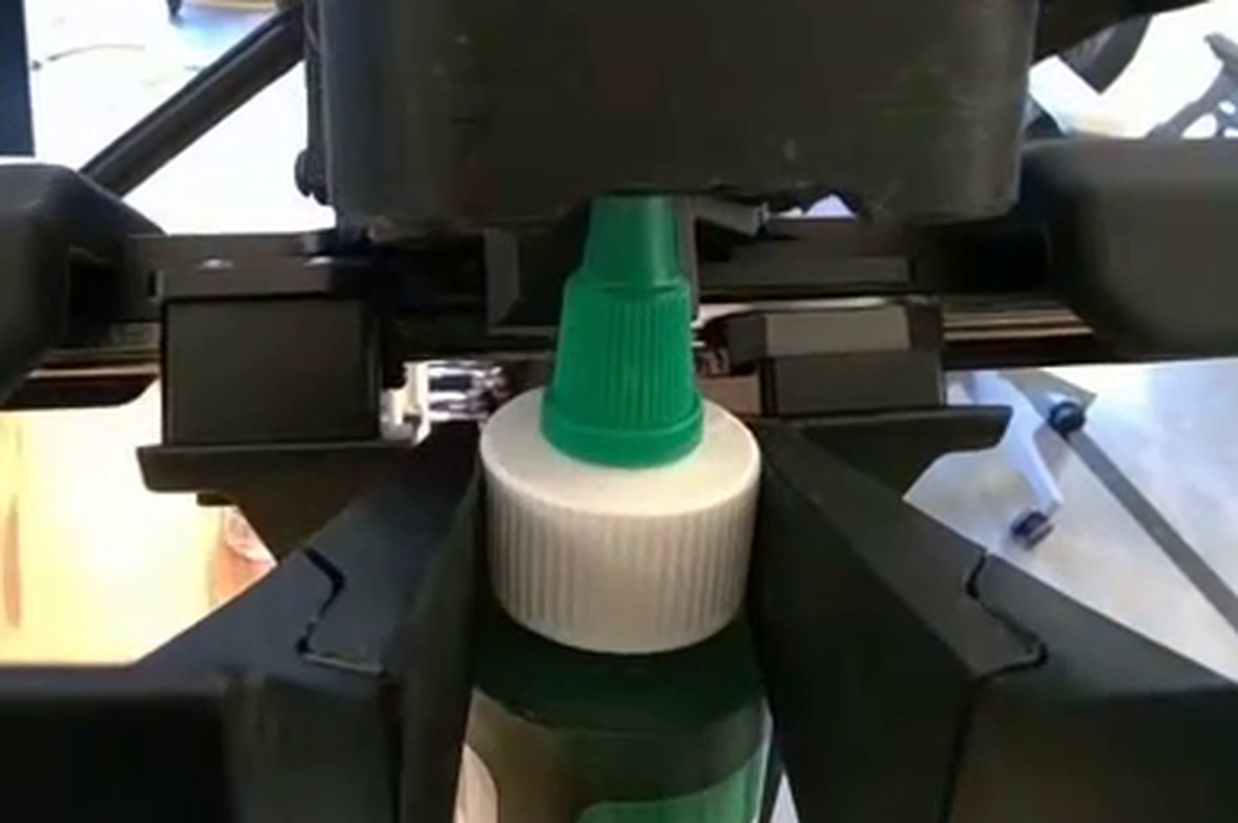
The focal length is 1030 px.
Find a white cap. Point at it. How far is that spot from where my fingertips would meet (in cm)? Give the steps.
Where the fingertips would meet: at (605, 467), depth ≈ 11.0 cm
White cap: at (615, 542), depth ≈ 8.5 cm
Forward = object depth - fingertip depth = 8.5 - 11.0 = -2.5 cm
Right of the fingertips ≈ -0.1 cm
Down from the fingertips ≈ 0.2 cm
Straight-line distance = √(forward² + right² + down²) = √((-2.5)² + (-0.1)² + 0.2²) = 2.5 cm
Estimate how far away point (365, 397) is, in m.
0.113
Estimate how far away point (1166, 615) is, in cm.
175.6
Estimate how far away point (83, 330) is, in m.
0.115
